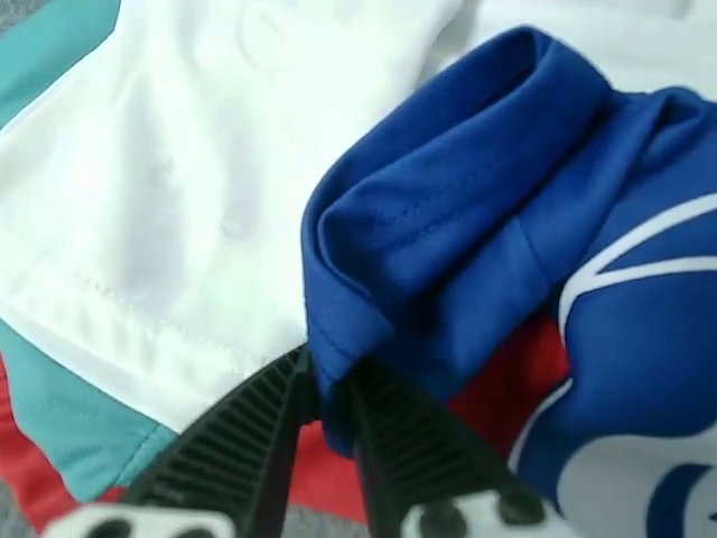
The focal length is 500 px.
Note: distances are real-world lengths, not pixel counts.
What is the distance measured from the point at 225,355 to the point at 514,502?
106 mm

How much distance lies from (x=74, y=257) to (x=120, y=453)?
6.4 cm

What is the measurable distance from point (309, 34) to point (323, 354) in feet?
0.373

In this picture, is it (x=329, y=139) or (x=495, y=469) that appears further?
(x=329, y=139)

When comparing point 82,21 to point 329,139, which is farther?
point 82,21

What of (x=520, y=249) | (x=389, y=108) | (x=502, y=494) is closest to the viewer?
(x=502, y=494)

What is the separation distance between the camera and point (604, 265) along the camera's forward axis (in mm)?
127

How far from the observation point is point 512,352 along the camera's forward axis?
0.153 meters

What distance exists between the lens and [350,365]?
0.389ft

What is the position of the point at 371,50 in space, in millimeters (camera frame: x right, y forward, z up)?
(5, 163, 71)

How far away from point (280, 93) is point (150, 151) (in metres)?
0.050

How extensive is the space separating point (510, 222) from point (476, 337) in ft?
0.104

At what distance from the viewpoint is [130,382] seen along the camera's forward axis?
0.500 feet

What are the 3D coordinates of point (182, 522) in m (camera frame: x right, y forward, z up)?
(-0.025, 0.073, -0.036)

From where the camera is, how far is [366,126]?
162 mm

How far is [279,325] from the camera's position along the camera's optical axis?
164mm

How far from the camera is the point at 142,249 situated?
0.167 metres

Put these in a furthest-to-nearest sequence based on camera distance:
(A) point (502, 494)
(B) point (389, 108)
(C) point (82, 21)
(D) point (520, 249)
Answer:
(C) point (82, 21)
(B) point (389, 108)
(D) point (520, 249)
(A) point (502, 494)

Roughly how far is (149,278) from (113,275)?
0.036 ft

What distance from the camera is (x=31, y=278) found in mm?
161

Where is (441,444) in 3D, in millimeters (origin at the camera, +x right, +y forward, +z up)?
(16, 94, -32)

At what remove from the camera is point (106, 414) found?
0.151m

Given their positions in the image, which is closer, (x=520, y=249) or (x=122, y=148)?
(x=520, y=249)
